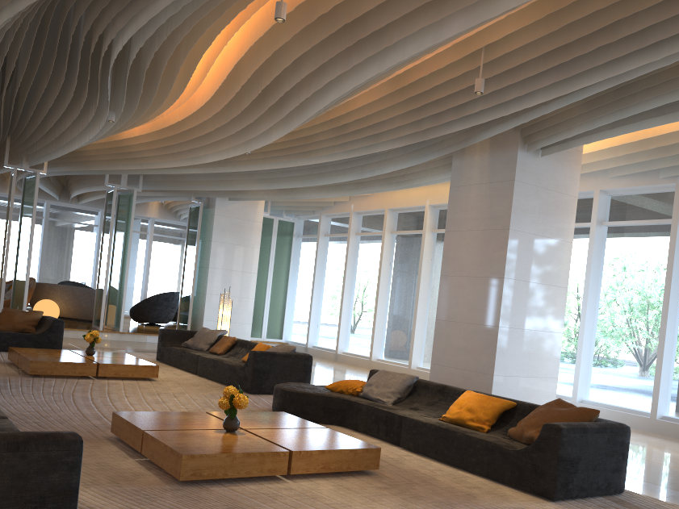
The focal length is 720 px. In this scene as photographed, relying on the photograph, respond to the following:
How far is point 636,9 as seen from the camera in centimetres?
547

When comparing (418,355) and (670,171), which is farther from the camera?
(418,355)

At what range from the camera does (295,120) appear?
30.7 feet

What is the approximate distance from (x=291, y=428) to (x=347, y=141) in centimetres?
570

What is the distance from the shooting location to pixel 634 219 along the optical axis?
34.6 ft

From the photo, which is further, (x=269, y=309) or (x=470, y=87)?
(x=269, y=309)

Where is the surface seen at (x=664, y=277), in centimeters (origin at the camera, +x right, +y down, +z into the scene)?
(464, 33, 999)

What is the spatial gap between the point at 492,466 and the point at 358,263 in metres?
11.2

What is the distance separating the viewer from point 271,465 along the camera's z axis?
496 cm

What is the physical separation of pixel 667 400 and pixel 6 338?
10043 millimetres

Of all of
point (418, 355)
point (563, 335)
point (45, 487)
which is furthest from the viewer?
point (418, 355)

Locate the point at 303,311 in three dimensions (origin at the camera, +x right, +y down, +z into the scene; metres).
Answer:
(-0.91, 1.48, 18.43)

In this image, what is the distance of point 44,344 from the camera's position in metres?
11.9

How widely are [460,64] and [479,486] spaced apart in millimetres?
4386

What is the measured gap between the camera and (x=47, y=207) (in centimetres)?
2231

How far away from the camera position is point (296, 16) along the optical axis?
7.10 metres

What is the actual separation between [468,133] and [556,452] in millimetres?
5015

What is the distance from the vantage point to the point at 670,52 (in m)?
5.53

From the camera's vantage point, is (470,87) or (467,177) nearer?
(470,87)

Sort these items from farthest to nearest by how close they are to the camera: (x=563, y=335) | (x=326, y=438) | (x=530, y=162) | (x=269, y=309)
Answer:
1. (x=269, y=309)
2. (x=563, y=335)
3. (x=530, y=162)
4. (x=326, y=438)

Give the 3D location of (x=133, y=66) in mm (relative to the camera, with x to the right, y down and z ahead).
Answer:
(-2978, -2713, 10913)

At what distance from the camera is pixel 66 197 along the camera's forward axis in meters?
22.3

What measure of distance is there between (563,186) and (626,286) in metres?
2.10
